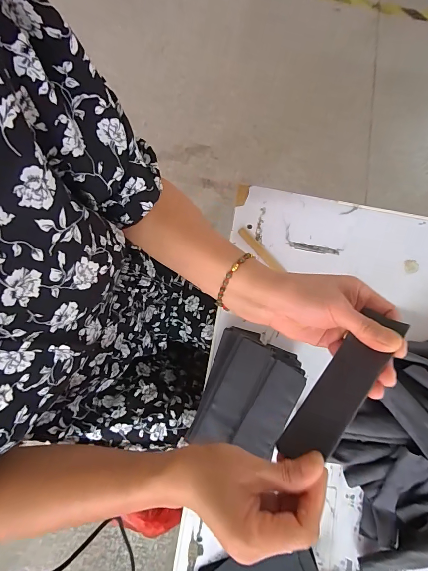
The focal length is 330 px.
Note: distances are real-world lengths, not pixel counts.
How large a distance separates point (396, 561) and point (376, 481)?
0.290 feet

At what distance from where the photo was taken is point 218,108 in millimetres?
1572

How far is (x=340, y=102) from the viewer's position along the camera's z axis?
151.0 cm

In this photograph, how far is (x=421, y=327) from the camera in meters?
0.507

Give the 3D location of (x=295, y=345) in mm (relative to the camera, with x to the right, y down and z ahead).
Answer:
(122, 90, 490)

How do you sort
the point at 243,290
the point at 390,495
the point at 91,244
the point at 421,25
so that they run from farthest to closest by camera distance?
the point at 421,25 > the point at 390,495 > the point at 243,290 > the point at 91,244

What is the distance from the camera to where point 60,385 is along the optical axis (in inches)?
11.79

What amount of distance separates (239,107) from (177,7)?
661 mm

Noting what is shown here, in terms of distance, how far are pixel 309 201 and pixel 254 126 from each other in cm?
119.0

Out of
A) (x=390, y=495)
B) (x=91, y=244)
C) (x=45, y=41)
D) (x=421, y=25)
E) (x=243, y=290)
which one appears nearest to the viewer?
(x=45, y=41)

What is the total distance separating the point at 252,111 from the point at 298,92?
9.60 inches

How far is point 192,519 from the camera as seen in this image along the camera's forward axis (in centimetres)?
46.4

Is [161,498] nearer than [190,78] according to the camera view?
Yes

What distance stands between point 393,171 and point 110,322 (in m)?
1.501

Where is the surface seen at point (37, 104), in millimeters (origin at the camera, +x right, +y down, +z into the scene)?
(-117, -120, 217)

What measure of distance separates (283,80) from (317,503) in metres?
1.891

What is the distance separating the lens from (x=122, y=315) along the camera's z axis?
0.419 m

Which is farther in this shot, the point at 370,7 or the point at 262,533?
the point at 370,7

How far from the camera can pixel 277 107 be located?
157.6 centimetres

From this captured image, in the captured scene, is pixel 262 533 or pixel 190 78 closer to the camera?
pixel 262 533

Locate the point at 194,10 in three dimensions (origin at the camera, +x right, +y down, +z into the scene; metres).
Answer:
(-0.101, -1.423, 1.646)

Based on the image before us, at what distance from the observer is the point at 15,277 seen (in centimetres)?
22.9

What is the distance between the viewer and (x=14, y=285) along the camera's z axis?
0.230 metres
